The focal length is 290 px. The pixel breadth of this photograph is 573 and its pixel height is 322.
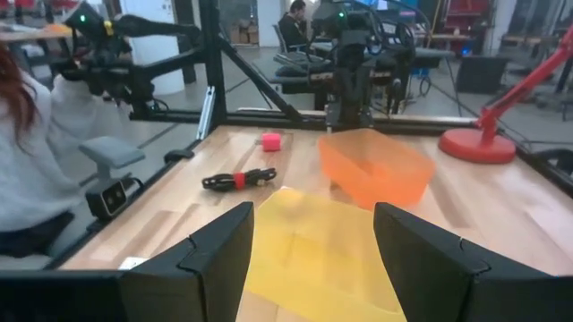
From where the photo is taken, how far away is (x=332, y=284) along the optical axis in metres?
0.331

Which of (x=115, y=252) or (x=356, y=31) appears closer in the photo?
(x=115, y=252)

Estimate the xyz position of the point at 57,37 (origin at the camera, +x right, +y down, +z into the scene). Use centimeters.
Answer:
(-227.2, -123.7, 282.6)

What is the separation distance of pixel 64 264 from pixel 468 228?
0.544 meters

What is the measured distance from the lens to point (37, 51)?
2977 millimetres

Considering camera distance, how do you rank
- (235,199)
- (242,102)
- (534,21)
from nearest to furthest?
(235,199)
(242,102)
(534,21)

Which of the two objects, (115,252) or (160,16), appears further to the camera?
(160,16)

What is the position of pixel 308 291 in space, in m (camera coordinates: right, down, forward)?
(0.018, 0.119, 0.270)

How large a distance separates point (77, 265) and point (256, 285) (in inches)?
9.13

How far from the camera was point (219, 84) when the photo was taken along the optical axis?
0.774 m

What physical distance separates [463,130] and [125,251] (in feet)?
2.425

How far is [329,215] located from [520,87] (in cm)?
54.4

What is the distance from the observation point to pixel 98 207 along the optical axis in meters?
0.416

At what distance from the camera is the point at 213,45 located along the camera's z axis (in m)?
0.731

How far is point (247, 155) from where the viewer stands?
643 millimetres

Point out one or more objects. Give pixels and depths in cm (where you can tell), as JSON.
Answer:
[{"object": "person", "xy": [37, 161]}, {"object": "yellow bin", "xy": [323, 250], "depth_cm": 38.0}]

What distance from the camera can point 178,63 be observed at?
33.33 inches

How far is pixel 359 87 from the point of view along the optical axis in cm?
59.7
